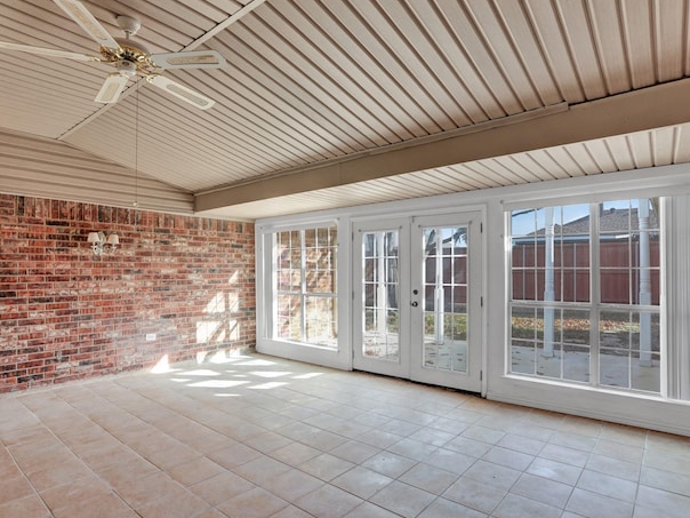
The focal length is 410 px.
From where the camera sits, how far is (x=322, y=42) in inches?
113

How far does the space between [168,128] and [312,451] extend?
12.2 feet

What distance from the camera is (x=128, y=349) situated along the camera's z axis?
6111mm

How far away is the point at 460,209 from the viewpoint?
5211mm

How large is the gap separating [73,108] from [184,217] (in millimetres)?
2603

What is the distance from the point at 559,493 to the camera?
286 cm

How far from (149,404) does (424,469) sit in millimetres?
3355

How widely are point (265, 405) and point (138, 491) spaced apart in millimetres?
1895

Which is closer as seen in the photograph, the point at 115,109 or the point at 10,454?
the point at 10,454

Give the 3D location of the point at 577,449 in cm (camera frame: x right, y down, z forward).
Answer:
(202, 166, 353)

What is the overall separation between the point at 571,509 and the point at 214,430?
309 cm

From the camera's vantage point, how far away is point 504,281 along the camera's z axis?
486 centimetres

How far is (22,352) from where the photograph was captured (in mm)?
5179

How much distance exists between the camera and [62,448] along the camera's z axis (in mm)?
3651

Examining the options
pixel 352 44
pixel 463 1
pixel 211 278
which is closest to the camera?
pixel 463 1

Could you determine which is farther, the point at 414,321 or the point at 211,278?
the point at 211,278

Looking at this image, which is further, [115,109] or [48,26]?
[115,109]

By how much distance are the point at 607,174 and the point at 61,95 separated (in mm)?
5553

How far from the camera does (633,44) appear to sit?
2.45 meters

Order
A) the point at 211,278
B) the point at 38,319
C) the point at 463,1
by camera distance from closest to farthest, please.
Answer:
the point at 463,1 < the point at 38,319 < the point at 211,278

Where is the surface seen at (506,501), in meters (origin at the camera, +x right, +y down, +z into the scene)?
(1.10, 1.65, 2.76)

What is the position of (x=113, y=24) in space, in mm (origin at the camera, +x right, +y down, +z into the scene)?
(-1598, -1618, 2847)

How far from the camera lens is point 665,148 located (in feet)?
11.0
